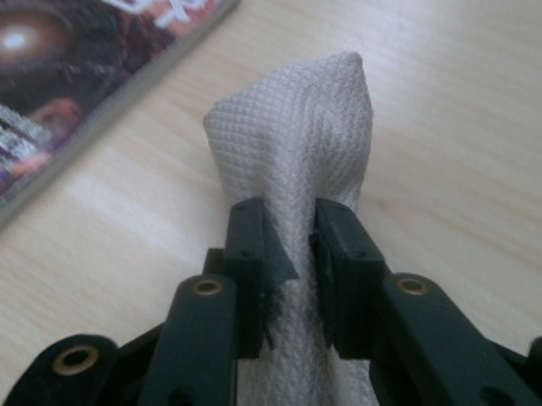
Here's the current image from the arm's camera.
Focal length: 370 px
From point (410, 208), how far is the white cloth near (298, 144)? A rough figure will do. approximately 0.08 m
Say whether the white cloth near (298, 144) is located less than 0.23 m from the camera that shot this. yes
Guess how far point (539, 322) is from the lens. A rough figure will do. approximately 0.14 m
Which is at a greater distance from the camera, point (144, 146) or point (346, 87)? point (144, 146)
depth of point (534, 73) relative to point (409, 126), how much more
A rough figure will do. approximately 0.03 m
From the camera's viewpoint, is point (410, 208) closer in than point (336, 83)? no
